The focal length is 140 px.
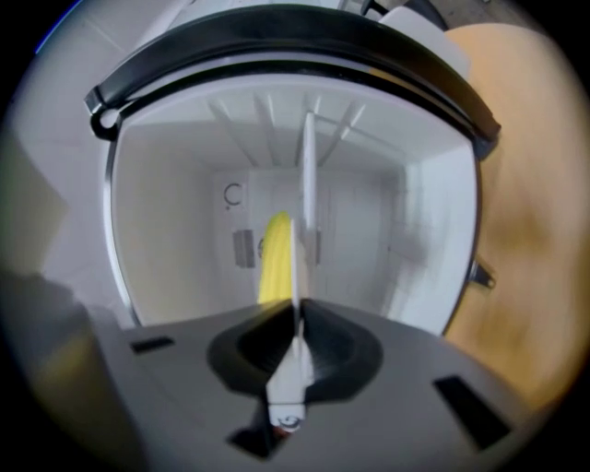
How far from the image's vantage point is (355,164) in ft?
0.729

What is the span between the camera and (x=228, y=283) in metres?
0.295

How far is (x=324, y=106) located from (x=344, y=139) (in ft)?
0.200

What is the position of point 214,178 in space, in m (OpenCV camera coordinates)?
(-0.172, -0.114, 0.253)

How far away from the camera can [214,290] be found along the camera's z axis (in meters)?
0.255

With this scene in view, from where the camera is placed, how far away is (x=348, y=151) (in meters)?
0.175

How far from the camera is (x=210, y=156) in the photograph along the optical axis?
0.171 m

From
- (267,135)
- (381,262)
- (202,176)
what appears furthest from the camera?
(381,262)

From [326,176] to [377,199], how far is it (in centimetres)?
12.6

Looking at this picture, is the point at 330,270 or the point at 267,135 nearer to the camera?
the point at 267,135

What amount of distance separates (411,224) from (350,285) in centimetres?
19.0

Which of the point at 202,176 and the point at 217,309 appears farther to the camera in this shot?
the point at 217,309

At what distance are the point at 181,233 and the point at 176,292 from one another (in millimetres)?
85

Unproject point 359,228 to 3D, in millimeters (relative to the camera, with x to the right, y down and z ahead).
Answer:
(134, -11, 286)

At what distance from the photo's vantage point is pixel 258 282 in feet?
0.990

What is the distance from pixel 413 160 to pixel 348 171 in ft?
0.398

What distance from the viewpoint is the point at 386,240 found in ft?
0.899

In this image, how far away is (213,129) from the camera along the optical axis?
108 millimetres

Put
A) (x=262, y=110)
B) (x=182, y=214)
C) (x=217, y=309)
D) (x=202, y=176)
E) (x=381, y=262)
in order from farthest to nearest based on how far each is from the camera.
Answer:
(x=381, y=262), (x=217, y=309), (x=202, y=176), (x=182, y=214), (x=262, y=110)

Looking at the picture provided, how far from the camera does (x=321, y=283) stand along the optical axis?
11.84 inches

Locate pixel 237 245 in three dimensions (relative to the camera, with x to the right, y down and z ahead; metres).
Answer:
(-0.129, 0.027, 0.285)

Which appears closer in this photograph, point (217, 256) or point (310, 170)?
point (310, 170)

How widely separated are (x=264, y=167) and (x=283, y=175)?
4.2 cm
